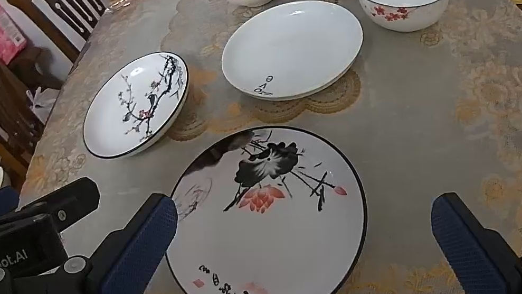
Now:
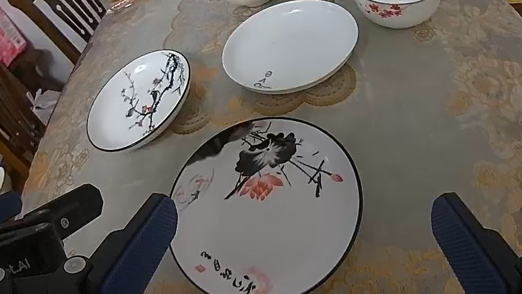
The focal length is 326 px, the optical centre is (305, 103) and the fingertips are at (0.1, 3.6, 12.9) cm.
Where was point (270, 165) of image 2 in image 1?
[271, 176]
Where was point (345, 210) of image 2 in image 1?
[348, 226]
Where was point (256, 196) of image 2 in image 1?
[256, 209]
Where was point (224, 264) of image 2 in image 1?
[223, 278]
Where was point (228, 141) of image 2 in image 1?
[227, 151]
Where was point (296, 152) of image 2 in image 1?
[298, 162]
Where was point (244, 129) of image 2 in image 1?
[244, 138]
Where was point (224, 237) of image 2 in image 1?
[223, 251]
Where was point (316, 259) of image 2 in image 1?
[319, 277]
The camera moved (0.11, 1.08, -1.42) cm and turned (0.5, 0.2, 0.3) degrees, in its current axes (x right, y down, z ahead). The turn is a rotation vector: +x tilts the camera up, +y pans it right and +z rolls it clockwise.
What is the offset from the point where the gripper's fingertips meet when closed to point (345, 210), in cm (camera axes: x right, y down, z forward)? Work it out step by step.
Same point in image 1: (348, 226)
Lens distortion: too large to triangulate
Depth by eye ≈ 26.1 cm
Right of the camera ≈ 3.3 cm
Down from the camera ≈ 8.9 cm
Offset = (right, down, depth) − fingertips = (3.3, 8.9, 26.1) − (0.1, 3.6, 12.9) = (3.2, 5.3, 13.2) cm
Between the fingers? no
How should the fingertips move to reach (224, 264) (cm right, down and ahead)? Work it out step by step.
Same point in image 1: (223, 278)
Lens distortion: too large to triangulate
Depth by eye ≈ 25.6 cm
Right of the camera ≈ -7.1 cm
Down from the camera ≈ 14.1 cm
Offset = (right, down, depth) − fingertips = (-7.1, 14.1, 25.6) − (0.1, 3.6, 12.9) = (-7.2, 10.5, 12.7) cm
Between the fingers? no
